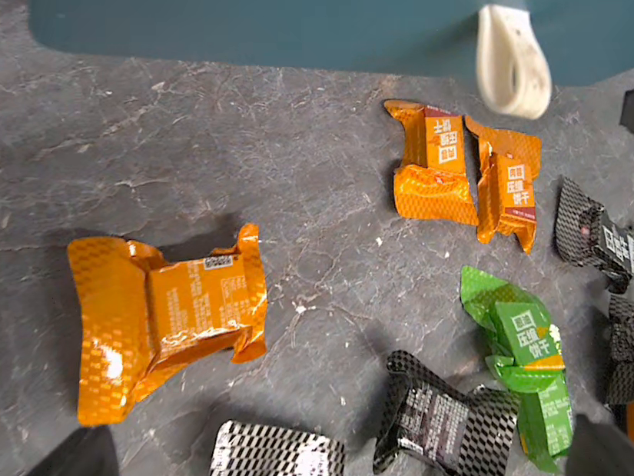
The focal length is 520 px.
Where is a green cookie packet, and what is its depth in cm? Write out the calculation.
Location: (508, 313)
Edges: (496, 375), (561, 348)
Size in pixels = √((561 − 496)² + (375 − 348)²) = 70 px
Actual size ≈ 4.3 cm
Distance from the camera = focal length × actual size / size in pixels = 520 × 4.3 / 70 = 31.9 cm
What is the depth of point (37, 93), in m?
0.23
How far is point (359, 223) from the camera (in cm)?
29.8
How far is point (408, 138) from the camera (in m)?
0.34
